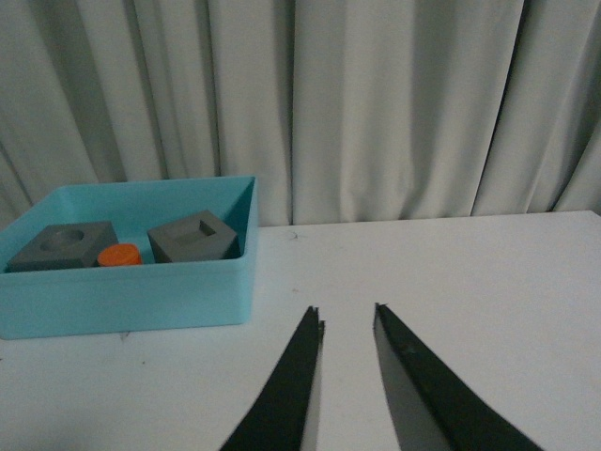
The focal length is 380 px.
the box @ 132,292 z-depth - 41.8 cm
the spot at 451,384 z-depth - 6.9 cm
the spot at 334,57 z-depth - 49.0 cm
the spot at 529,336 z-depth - 43.4 cm
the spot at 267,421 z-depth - 6.2 cm
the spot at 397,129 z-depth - 57.0 cm
